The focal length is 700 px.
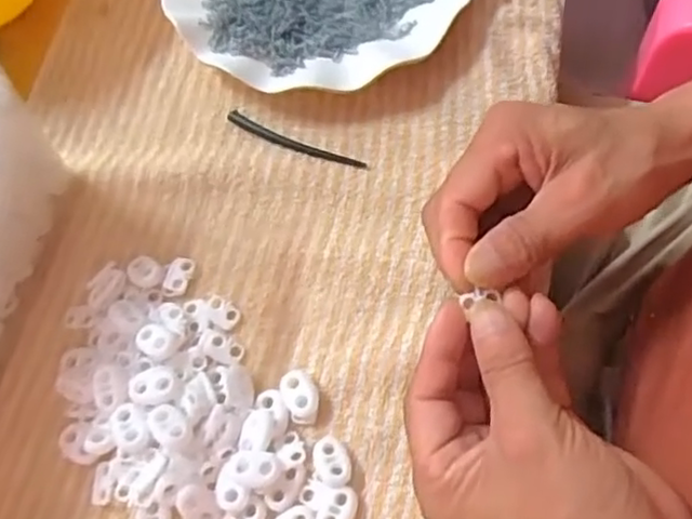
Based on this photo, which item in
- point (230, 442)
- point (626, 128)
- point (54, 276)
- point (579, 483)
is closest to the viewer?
point (579, 483)

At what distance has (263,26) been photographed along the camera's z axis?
0.411m

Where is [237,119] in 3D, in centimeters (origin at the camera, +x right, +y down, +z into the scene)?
(-6.1, -8.2, 40.9)

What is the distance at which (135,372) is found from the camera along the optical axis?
35.0 cm

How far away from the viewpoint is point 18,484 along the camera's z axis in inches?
14.00

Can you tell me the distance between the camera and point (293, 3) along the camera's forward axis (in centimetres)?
41.7

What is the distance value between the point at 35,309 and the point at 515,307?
24.7 centimetres

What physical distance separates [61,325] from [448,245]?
0.207 meters

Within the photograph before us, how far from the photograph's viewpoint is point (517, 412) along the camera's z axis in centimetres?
25.7

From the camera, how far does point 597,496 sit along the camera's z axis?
0.240 meters

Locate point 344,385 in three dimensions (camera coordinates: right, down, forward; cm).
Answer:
(0.1, 5.9, 34.3)

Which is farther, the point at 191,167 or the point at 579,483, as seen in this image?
the point at 191,167

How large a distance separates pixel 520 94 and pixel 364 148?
9.3 centimetres

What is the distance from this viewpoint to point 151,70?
17.03 inches

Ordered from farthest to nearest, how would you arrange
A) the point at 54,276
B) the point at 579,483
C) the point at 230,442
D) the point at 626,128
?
the point at 54,276 → the point at 230,442 → the point at 626,128 → the point at 579,483

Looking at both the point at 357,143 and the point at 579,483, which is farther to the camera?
the point at 357,143

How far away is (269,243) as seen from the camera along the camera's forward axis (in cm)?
37.7

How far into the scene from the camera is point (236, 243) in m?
0.384

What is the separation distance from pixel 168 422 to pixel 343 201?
13.8cm

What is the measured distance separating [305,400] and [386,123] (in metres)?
0.158

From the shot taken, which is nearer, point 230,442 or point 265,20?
point 230,442

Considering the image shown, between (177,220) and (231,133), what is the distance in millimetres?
59

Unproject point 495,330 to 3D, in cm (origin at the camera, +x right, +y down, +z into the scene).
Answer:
(6.2, 2.8, 28.2)
